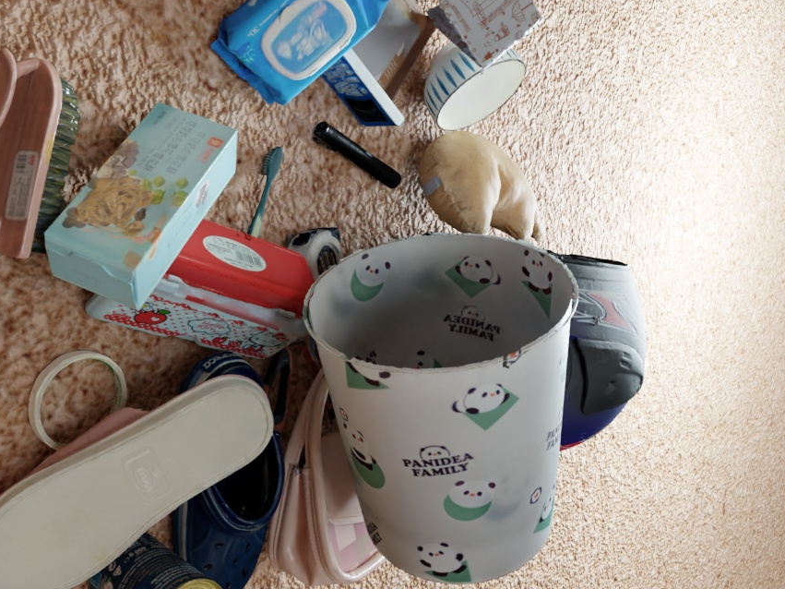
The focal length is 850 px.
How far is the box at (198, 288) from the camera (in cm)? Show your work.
Opposite edges: (93, 295), (291, 344)
True size ≈ 18.2 cm
Size in pixels = √((291 − 93)² + (344 − 295)²) = 204 px
Depth = focal length × true size ÷ size in pixels = 850 × 18.2 ÷ 204 = 75.8 cm
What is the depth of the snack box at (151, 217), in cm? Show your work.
Opposite edges: (203, 117), (82, 288)
True size ≈ 16.3 cm
Size in pixels = √((203 − 82)² + (288 − 117)²) = 209 px
Depth = focal length × true size ÷ size in pixels = 850 × 16.3 ÷ 209 = 66.3 cm
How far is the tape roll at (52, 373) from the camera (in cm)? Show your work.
Opposite edges: (30, 426), (120, 367)
True size ≈ 9.0 cm
Size in pixels = √((120 − 30)² + (426 − 367)²) = 108 px
Depth = focal length × true size ÷ size in pixels = 850 × 9.0 ÷ 108 = 70.8 cm
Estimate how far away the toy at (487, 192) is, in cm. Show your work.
Opposite edges: (422, 190), (533, 191)
True size ≈ 13.2 cm
Size in pixels = √((533 − 422)² + (191 − 190)²) = 111 px
Depth = focal length × true size ÷ size in pixels = 850 × 13.2 ÷ 111 = 101.1 cm
